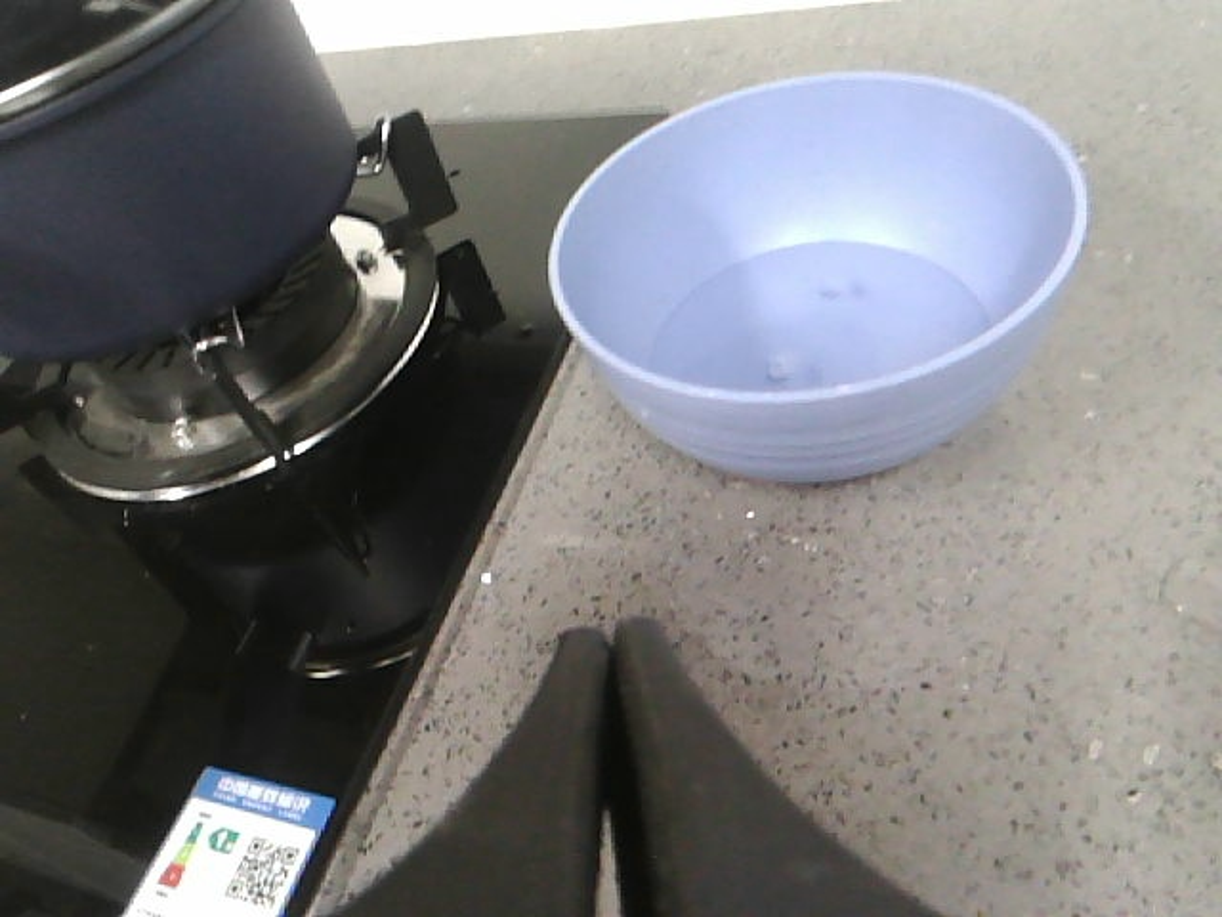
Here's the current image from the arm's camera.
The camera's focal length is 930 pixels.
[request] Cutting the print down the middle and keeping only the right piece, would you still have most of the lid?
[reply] no
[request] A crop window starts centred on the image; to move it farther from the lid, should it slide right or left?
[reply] right
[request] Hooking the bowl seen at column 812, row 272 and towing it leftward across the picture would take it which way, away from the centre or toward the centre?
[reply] toward the centre
